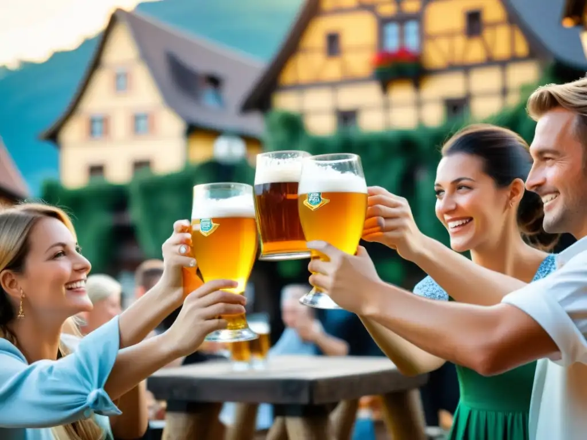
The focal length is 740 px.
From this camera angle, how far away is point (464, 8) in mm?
12211

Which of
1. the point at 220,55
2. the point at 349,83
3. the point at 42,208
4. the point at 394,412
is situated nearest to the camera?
the point at 42,208

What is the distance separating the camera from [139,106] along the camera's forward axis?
17.2 m

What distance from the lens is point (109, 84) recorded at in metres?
17.6

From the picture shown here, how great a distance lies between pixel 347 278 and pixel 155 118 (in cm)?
1658

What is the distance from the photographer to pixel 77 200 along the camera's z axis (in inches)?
580

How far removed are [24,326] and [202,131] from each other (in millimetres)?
16211

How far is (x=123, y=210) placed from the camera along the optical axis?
49.2ft

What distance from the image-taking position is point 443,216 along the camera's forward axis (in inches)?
62.3

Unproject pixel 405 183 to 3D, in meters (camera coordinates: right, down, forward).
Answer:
(1.59, -0.52, 10.45)

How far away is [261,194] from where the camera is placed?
3.83 feet

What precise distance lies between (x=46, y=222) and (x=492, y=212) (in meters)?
0.95

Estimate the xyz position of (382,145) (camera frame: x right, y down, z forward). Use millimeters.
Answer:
(1249, -1040, 10328)

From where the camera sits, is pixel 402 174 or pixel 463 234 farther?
pixel 402 174

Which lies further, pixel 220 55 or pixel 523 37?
pixel 220 55

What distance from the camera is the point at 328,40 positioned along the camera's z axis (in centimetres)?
1312

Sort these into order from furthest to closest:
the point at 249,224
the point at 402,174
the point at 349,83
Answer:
the point at 349,83 → the point at 402,174 → the point at 249,224

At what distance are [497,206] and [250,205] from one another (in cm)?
67

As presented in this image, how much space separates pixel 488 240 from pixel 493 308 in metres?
0.68

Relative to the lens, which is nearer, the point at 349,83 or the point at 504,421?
the point at 504,421

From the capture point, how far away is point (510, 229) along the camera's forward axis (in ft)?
5.49

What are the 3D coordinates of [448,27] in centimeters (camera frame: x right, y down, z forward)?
(259, -322, 1233)

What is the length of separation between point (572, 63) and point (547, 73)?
112cm
